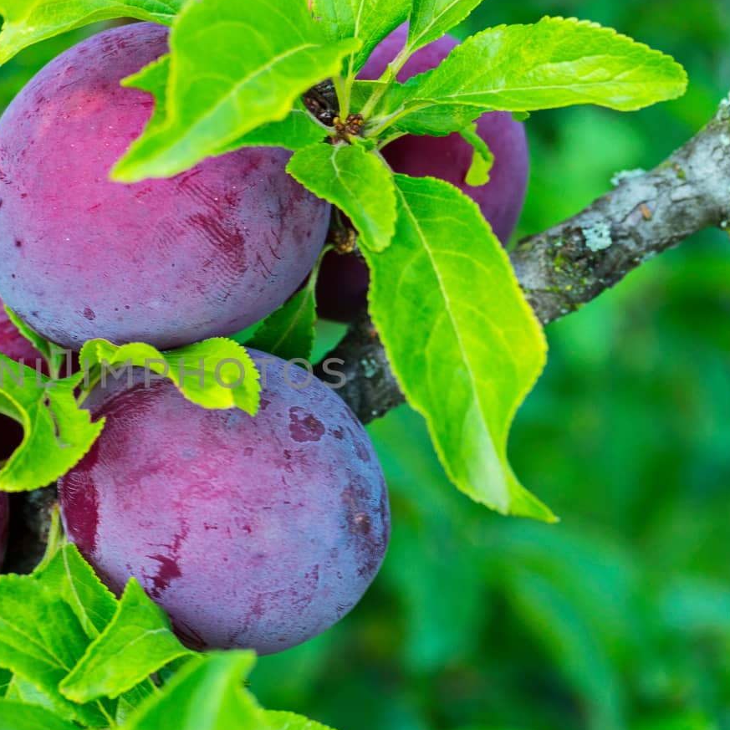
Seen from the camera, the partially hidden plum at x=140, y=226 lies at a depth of 20.8 centimetres.
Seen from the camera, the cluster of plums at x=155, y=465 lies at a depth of 21.2 centimetres.
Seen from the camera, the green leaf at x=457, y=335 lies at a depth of 20.0 centimetres.
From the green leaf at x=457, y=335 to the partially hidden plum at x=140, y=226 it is 4.4 centimetres.
